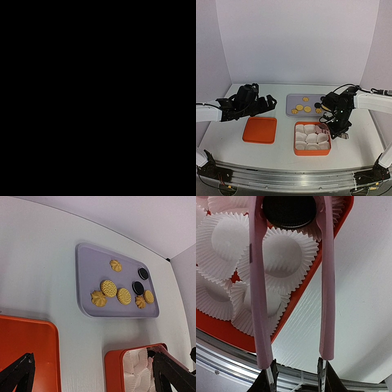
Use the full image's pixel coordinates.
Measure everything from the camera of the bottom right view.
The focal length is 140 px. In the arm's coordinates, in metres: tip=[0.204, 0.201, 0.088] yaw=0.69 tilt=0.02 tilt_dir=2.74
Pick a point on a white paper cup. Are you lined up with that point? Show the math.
White paper cup: pixel (281, 257)
Spot straight below the gripper: (296, 303)
Gap right in the picture ≈ -0.014 m
Gap up in the picture ≈ 0.063 m
Picture right, in the arm's axes = (cos(yaw), sin(yaw)) = (cos(0.69), sin(0.69)) = (0.771, 0.637)
Picture up, in the arm's axes = (-sin(yaw), cos(yaw)) = (-0.637, 0.771)
Move = gap right * picture right + gap up * picture up = -0.014 * (0.771, 0.637) + 0.063 * (-0.637, 0.771) = (-0.051, 0.040) m
Target = tip + move = (0.204, 0.201) + (-0.051, 0.040) = (0.153, 0.241) m
Distance to move = sqrt((-0.051)^2 + 0.040^2) = 0.065 m
Lined up (within 0.02 m)? 0.065 >= 0.02, so no
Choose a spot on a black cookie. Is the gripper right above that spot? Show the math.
Black cookie: pixel (289, 212)
Spot straight below the gripper: (296, 303)
Gap right in the picture ≈ -0.005 m
Gap up in the picture ≈ 0.103 m
Picture right, in the arm's axes = (cos(yaw), sin(yaw)) = (cos(0.69), sin(0.69)) = (0.771, 0.637)
Picture up, in the arm's axes = (-sin(yaw), cos(yaw)) = (-0.637, 0.771)
Move = gap right * picture right + gap up * picture up = -0.005 * (0.771, 0.637) + 0.103 * (-0.637, 0.771) = (-0.069, 0.076) m
Target = tip + move = (0.204, 0.201) + (-0.069, 0.076) = (0.135, 0.277) m
Distance to move = sqrt((-0.069)^2 + 0.076^2) = 0.103 m
Lined up (within 0.02 m)? 0.103 >= 0.02, so no
